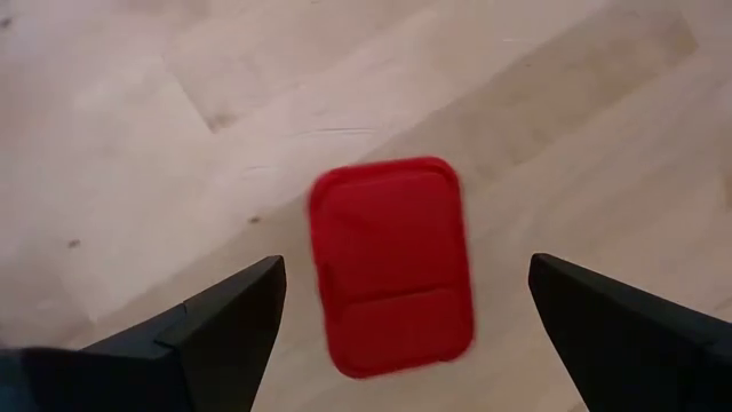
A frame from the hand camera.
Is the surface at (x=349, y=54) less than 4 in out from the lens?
No
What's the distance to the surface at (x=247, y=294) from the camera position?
3.2 in
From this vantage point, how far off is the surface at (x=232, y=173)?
7.0 in
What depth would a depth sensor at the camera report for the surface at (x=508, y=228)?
7.8 in
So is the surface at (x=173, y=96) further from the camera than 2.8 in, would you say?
Yes
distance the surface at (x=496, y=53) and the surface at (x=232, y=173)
5.7 in
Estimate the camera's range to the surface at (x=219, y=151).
6.9 in
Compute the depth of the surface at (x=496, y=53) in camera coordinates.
7.4 in
